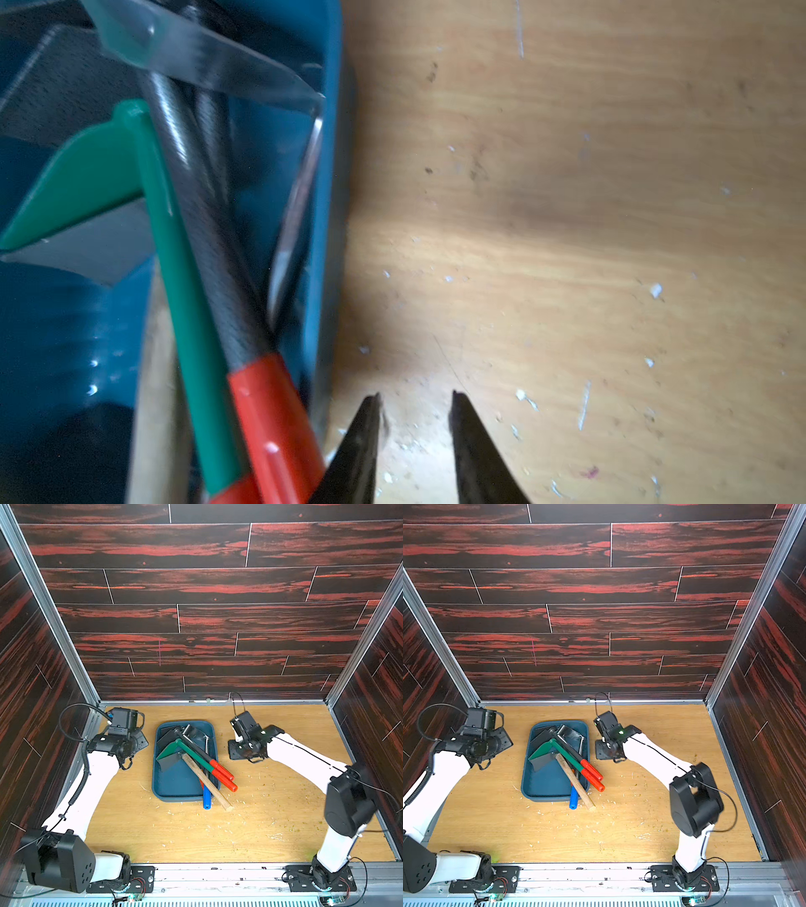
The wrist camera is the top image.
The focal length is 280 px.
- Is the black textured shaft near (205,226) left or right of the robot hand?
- left
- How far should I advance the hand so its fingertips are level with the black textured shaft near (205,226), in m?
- 0.06 m
